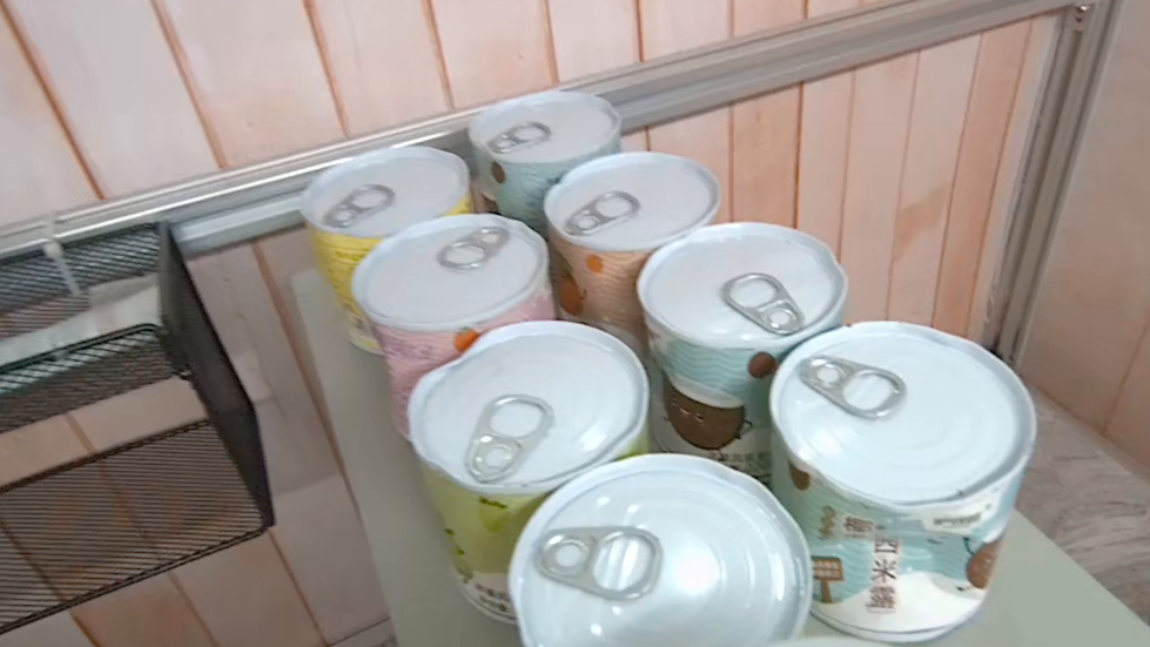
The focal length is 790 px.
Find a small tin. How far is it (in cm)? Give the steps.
Position in the image: (901, 415)
Endpoints: (777, 445), (1008, 518)
Size in pixels = √((1008 - 777)² + (518 - 445)²) = 242 px
Physical size ≈ 6.6 cm
Distance = focal length × physical size / size in pixels = 790 × 6.6 / 242 = 21.5 cm
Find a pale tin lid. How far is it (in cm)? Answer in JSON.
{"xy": [659, 577], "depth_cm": 19.8}
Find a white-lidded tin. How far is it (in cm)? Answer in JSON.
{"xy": [745, 288], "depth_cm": 28.7}
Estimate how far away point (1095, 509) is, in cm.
72.7
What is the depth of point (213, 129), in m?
0.47
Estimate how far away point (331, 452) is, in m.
0.61
